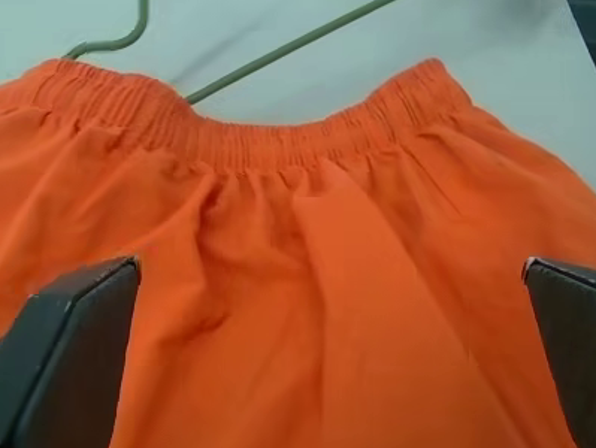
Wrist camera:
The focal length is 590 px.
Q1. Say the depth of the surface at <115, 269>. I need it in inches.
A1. It's roughly 3.6 inches from the lens.

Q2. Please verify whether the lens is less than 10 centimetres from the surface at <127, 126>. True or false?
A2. False.

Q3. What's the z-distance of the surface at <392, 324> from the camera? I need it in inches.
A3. Roughly 6.0 inches from the viewpoint.

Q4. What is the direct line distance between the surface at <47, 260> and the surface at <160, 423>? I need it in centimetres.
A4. They're about 5.9 centimetres apart.

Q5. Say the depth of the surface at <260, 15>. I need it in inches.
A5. Looks like 13.8 inches.

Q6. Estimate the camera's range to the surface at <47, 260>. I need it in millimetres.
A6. Looks like 172 millimetres.

